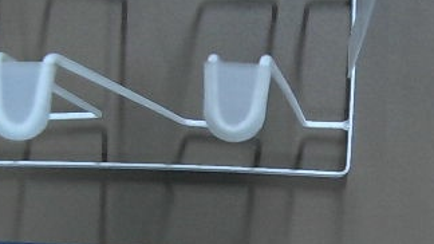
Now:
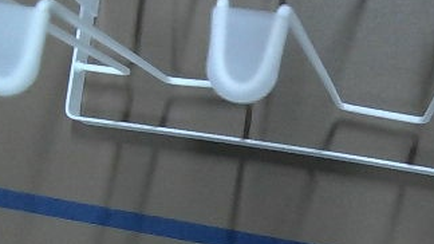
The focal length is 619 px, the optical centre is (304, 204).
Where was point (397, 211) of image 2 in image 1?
[250, 210]
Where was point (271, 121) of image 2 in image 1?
[126, 143]
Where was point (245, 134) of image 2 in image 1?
[104, 158]
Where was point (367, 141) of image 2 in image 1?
[215, 151]
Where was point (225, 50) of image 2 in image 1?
[1, 97]
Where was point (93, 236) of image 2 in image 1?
out of view
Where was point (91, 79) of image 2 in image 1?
out of view
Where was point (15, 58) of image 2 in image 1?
out of view
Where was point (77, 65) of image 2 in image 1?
out of view
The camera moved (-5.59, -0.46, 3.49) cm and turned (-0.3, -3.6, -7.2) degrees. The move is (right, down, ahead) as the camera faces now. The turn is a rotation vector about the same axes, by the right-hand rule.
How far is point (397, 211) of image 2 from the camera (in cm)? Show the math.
In image 1: (250, 210)
Lens distortion: small
With the camera's turn undone = (250, 210) rotated by (0.3, 3.6, 7.2) degrees = (289, 202)
Parallax in x = 289 − 397 = -108 px
Pixels from centre = 289 − 304 = -15 px
Depth = (focal length × move right − pixels from centre × move ahead) / parallax = (619 × (-5.59) − (-15) × 3.49) / (-108) = (-3460.21 − (-52.35)) / (-108) = -3407.86 / (-108) = 31.6 cm
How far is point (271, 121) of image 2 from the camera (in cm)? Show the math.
In image 1: (126, 143)
Lens distortion: small
With the camera's turn undone = (126, 143) rotated by (0.3, 3.6, 7.2) degrees = (176, 122)
Parallax in x = 176 − 271 = -95 px
Pixels from centre = 176 − 304 = -128 px
Depth = (focal length × move right − pixels from centre × move ahead) / parallax = (619 × (-5.59) − (-128) × 3.49) / (-95) = (-3460.21 − (-446.72)) / (-95) = -3013.49 / (-95) = 31.7 cm
